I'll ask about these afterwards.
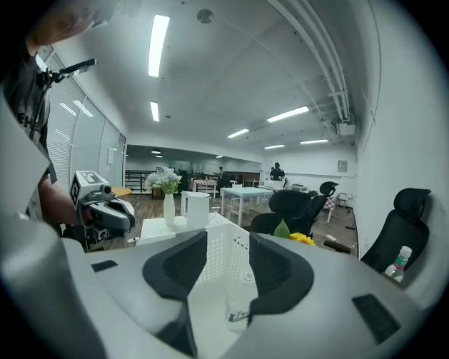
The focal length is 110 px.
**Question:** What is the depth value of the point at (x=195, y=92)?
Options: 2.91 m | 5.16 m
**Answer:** 2.91 m

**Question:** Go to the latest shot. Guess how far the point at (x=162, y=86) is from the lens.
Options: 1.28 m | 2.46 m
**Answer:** 2.46 m

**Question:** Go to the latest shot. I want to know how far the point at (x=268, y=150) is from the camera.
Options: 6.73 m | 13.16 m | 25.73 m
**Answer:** 6.73 m

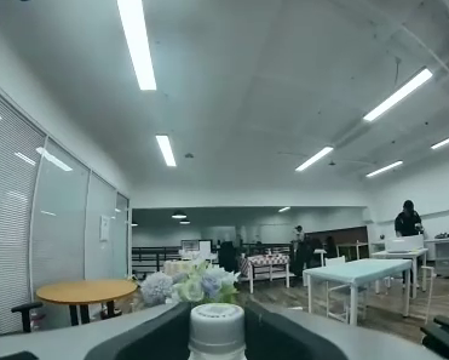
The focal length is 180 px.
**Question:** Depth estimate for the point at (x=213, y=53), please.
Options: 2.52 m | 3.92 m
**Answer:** 2.52 m

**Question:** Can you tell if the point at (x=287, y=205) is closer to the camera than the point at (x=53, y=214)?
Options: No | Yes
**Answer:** No

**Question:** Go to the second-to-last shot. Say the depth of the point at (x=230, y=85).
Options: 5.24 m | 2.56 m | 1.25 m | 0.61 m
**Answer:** 2.56 m

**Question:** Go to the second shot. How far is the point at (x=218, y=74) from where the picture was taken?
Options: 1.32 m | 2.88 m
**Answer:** 2.88 m

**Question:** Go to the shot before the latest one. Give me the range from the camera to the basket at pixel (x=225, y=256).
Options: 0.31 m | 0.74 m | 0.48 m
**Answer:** 0.31 m

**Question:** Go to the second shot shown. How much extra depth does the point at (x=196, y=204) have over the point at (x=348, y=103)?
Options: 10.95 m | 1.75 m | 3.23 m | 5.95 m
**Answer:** 1.75 m

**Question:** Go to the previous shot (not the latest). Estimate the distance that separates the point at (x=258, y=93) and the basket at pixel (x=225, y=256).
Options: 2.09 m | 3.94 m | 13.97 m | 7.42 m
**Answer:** 3.94 m

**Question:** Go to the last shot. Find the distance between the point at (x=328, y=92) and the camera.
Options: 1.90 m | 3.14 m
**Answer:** 3.14 m

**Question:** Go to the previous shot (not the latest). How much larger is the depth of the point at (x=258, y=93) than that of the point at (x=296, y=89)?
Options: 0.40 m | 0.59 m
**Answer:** 0.59 m

